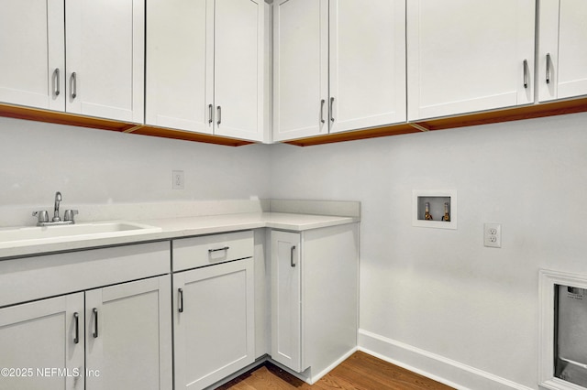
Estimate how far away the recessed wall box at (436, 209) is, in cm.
178.1
